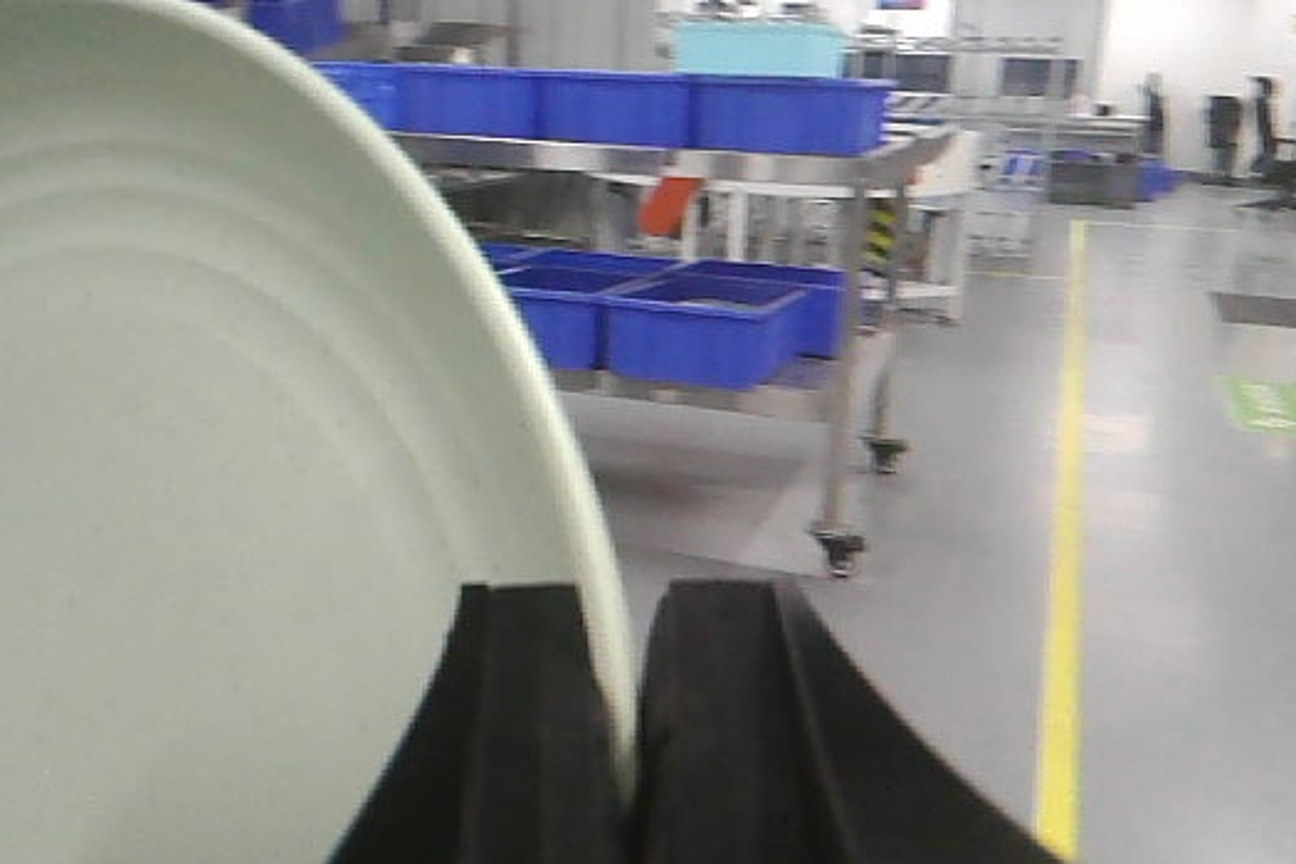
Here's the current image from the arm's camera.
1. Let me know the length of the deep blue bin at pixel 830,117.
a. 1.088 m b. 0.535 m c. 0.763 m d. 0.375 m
d.
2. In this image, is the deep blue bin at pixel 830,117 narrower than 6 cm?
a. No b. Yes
a.
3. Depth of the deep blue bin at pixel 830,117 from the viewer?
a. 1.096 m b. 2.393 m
b.
